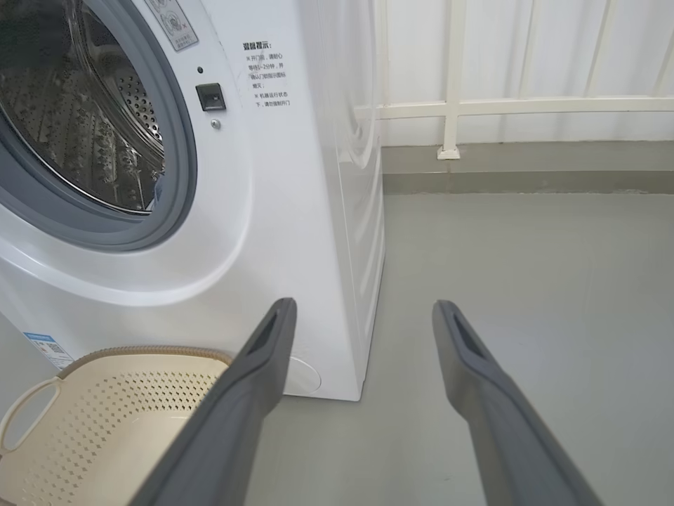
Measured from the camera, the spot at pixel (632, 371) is 49.7 centimetres away.
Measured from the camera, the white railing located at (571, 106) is 93.0 centimetres away.
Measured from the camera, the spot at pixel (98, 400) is 53.5 centimetres away.
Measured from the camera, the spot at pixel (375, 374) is 56.9 centimetres away.
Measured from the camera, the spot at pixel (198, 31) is 26.8 centimetres away.
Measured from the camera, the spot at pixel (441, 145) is 109.6 centimetres away.
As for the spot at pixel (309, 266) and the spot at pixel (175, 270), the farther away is the spot at pixel (175, 270).
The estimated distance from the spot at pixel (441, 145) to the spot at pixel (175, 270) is 93.0 centimetres.
